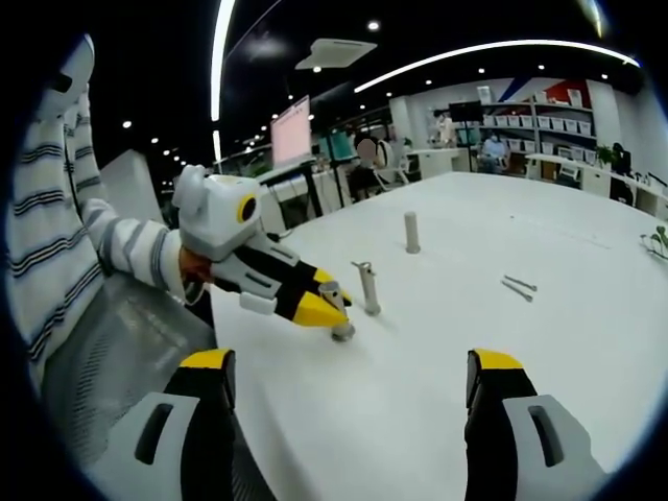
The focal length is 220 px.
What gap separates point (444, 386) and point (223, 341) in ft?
0.860

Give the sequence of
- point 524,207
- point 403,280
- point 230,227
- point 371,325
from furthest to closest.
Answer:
point 524,207 → point 403,280 → point 371,325 → point 230,227

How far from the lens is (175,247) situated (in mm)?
175

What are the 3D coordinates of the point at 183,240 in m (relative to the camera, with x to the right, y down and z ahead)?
(-0.151, -0.014, 0.167)

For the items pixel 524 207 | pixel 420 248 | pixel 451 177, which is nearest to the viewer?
pixel 420 248

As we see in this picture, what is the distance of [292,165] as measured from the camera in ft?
2.157

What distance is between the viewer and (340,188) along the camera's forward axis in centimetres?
202.3

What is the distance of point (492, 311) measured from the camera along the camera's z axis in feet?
0.653

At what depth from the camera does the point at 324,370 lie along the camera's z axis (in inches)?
7.51

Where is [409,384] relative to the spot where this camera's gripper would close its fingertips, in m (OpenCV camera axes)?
(0.050, 0.047, 0.032)

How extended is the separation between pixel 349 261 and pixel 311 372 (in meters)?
0.217

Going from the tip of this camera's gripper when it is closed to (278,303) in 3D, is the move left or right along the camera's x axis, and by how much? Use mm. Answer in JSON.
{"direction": "left", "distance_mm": 60}

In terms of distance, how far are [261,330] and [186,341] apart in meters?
0.108

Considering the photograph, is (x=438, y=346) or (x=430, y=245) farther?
(x=430, y=245)

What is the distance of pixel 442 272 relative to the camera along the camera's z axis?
0.287 metres

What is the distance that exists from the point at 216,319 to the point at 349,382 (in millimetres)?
238

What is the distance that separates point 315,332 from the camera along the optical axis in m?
0.241

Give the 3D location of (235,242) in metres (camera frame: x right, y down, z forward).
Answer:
(-0.100, -0.012, 0.186)

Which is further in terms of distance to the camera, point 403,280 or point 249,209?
point 403,280

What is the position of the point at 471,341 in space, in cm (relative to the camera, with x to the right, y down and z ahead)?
(12.1, 8.3, 17.6)

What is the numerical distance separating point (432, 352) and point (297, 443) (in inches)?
5.62

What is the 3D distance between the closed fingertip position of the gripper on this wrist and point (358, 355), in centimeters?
8.2

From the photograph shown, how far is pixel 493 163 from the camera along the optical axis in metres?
3.200

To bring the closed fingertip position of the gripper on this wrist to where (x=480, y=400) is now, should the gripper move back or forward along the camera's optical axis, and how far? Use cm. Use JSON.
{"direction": "back", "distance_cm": 6.3}

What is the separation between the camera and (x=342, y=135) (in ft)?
5.924

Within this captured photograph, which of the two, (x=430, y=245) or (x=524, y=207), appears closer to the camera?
(x=430, y=245)

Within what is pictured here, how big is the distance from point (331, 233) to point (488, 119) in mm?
5194
